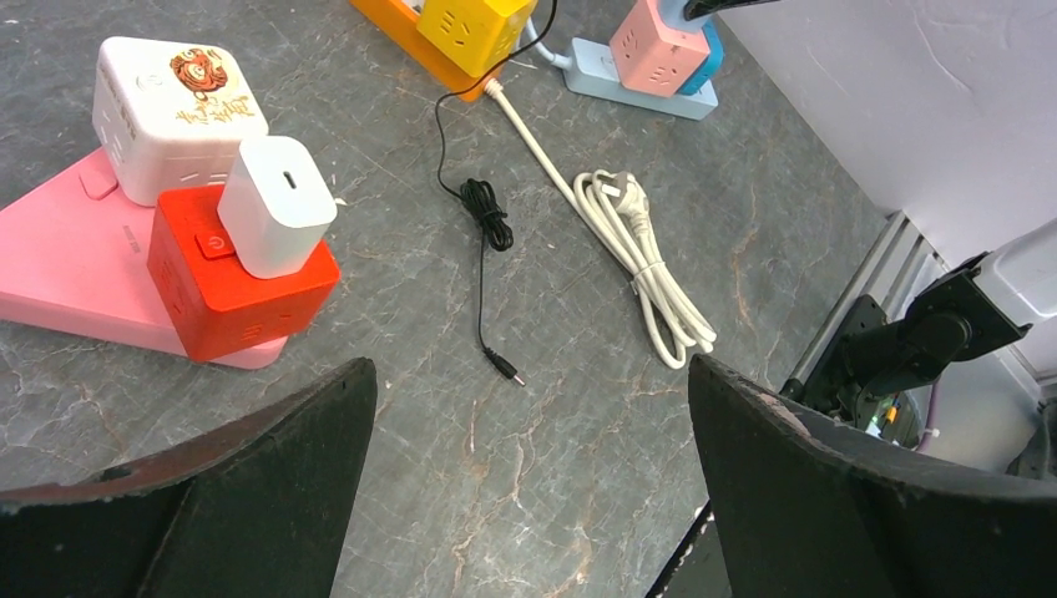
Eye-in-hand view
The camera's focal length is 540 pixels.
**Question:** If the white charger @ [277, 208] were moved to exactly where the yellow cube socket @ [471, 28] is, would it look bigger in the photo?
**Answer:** No

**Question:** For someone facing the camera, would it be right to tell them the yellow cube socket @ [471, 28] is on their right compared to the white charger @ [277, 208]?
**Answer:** No

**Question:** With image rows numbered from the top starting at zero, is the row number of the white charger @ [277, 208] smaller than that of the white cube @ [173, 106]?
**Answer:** No

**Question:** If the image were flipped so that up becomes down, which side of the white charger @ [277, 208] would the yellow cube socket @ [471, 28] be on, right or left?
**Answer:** Right

